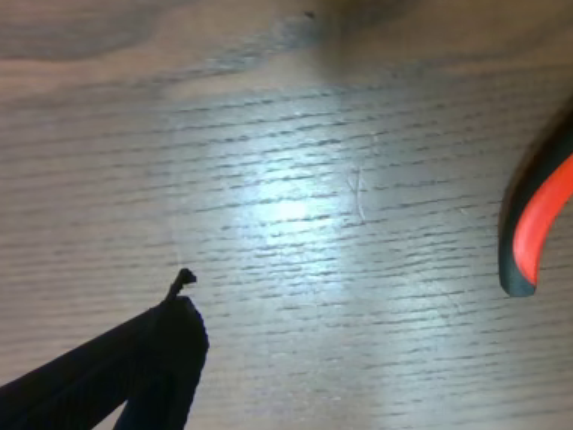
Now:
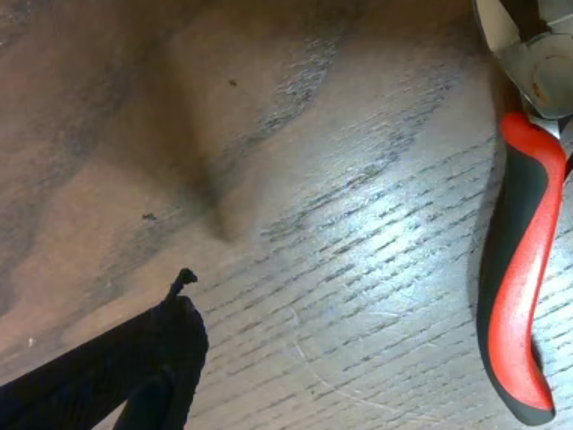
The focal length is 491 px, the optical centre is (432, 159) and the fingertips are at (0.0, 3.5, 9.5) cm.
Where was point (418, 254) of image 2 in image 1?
[491, 133]
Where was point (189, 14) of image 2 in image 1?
out of view
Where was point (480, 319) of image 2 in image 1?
[511, 207]
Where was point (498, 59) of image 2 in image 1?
out of view
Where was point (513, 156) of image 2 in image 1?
out of view
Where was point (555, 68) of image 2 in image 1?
out of view
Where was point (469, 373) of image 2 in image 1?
[479, 247]
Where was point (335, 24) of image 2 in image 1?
out of view
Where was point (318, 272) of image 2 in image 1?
[410, 117]
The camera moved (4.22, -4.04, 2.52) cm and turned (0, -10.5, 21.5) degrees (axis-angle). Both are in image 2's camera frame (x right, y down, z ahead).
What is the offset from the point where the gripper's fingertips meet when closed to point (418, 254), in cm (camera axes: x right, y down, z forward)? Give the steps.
Match in image 1: (491, 133)
Lens distortion: small
Without the rotation = (491, 133) rotated by (0, 10.5, -21.5) degrees = (569, 94)
Shift in y = 94 - 254 = -160 px
Pixels from centre = 94 - 159 = -65 px
Depth = (focal length * move down - pixels from centre * move ahead) / shift = (491 * (-4.04) - (-65) * 2.52) / (-160) = (-1983.64 - (-163.8)) / (-160) = -1819.84 / (-160) = 11.4 cm
Right of the camera = (x - centre x) * depth / focal length = (418 - 432) * 11.4 / 491 = -0.3 cm
Down from the camera = (y - centre y) * depth / focal length = (254 - 159) * 11.4 / 491 = 2.2 cm
From the fingertips = (right, down, depth) - fingertips = (-0.3, 2.2, 11.4) - (0.0, 3.5, 9.5) = (-0.3, -1.3, 1.9) cm
Would closing now pinch that exact spot? no
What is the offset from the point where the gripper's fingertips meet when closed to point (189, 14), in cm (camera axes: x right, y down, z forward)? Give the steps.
Match in image 1: out of view, so can't triangulate
Depth: about 8.9 cm
Right of the camera = (x - centre x) * depth / focal length = (189 - 432) * 8.9 / 491 = -4.4 cm
Down from the camera = (y - centre y) * depth / focal length = (14 - 159) * 8.9 / 491 = -2.6 cm
From the fingertips = (right, down, depth) - fingertips = (-4.4, -2.6, 8.9) - (0.0, 3.5, 9.5) = (-4.4, -6.1, -0.6) cm
Would closing now pinch that exact spot? no
